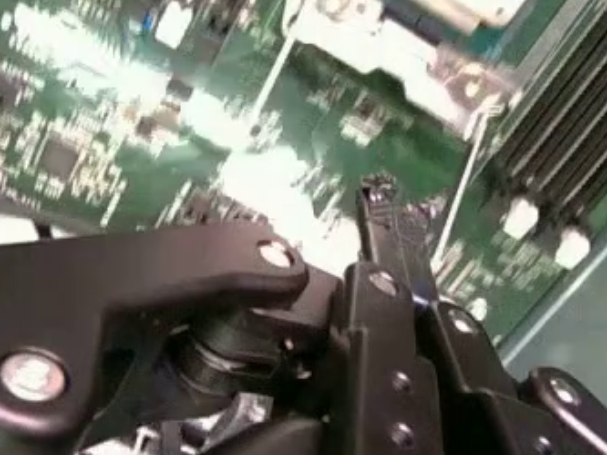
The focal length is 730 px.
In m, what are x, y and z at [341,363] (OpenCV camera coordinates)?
(0.005, 0.019, 0.099)

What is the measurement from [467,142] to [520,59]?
0.094 feet

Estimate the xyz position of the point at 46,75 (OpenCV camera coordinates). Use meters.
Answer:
(-0.076, -0.045, 0.218)

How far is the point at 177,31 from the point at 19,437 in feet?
0.481

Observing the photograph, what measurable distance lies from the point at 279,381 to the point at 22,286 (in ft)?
0.155

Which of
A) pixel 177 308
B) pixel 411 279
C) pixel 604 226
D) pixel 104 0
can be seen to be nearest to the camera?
pixel 177 308

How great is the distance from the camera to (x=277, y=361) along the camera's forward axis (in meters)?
0.115

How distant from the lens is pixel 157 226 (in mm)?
240

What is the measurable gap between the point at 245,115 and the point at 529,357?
0.125 meters

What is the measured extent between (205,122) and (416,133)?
0.065 metres

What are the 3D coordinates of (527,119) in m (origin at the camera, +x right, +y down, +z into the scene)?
(0.067, -0.033, 0.217)

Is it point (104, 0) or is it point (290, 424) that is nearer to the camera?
point (290, 424)

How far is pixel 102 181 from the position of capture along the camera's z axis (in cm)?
23.3

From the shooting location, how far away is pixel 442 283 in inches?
9.69

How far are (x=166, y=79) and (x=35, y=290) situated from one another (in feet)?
0.474

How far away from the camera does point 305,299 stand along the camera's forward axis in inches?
4.75

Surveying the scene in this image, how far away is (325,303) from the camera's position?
0.402 feet

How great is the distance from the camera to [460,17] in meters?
0.201

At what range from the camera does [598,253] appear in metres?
0.233

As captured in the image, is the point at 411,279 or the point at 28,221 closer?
the point at 411,279

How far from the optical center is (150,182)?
0.765 ft

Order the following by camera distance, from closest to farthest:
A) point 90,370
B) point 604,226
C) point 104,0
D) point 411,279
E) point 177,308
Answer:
point 90,370
point 177,308
point 411,279
point 104,0
point 604,226
